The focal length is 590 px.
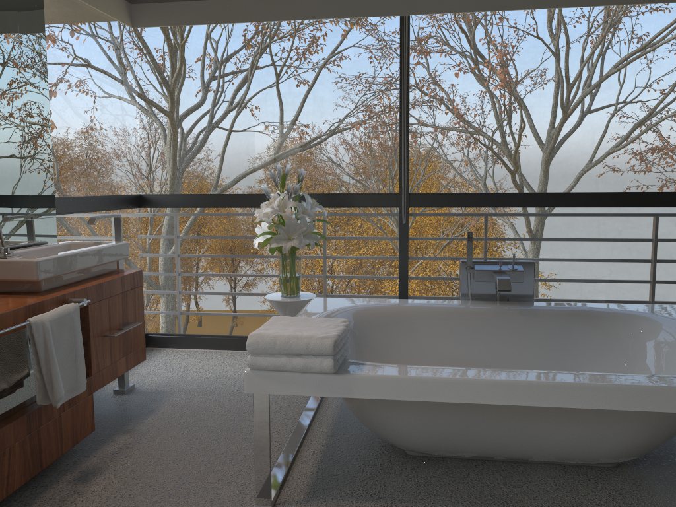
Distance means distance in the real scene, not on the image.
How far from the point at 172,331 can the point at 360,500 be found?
15.4 metres

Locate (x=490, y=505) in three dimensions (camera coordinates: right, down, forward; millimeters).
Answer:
(543, 920, 2089)

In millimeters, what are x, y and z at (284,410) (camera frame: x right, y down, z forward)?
(-273, 829, 2972)

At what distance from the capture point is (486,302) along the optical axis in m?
3.15

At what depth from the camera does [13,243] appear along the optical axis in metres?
2.76

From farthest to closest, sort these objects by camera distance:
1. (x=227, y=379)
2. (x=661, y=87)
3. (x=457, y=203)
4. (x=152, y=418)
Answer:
1. (x=661, y=87)
2. (x=457, y=203)
3. (x=227, y=379)
4. (x=152, y=418)

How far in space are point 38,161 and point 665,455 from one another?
126 inches

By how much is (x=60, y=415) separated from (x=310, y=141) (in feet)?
43.3

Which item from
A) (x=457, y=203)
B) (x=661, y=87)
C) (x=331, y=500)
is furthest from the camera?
(x=661, y=87)

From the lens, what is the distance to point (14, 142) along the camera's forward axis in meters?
2.73

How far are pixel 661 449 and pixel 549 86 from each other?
146 inches

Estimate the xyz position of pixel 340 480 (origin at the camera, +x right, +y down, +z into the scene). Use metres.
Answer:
(0.01, 0.90, 2.27)

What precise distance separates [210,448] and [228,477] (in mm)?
283

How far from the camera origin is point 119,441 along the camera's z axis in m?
2.63

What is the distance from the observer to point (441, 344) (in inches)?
119

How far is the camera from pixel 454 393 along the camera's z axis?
193 cm

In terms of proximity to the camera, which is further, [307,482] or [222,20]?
[222,20]

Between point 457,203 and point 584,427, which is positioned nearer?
point 584,427

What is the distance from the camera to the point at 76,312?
2322mm

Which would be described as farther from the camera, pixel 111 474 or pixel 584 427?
pixel 111 474

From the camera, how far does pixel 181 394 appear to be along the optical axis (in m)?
3.22

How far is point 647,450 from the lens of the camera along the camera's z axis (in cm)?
225

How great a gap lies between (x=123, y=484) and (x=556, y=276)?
403 centimetres
